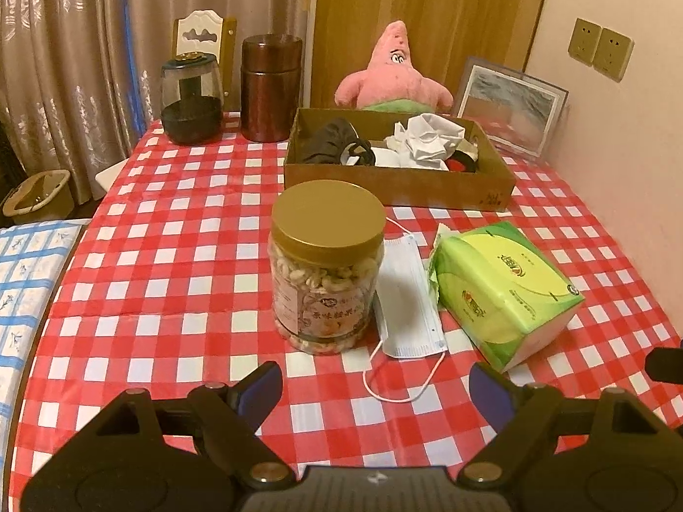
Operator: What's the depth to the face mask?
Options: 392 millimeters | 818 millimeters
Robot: 392 millimeters
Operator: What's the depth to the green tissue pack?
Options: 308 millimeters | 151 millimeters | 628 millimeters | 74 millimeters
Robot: 308 millimeters
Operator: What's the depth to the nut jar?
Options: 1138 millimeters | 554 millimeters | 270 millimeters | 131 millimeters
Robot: 270 millimeters
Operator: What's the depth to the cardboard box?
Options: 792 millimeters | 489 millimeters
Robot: 489 millimeters
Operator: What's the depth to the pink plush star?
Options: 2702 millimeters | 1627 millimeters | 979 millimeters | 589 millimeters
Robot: 589 millimeters
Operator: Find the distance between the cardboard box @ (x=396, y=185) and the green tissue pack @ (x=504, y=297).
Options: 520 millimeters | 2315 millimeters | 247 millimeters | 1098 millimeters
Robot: 247 millimeters
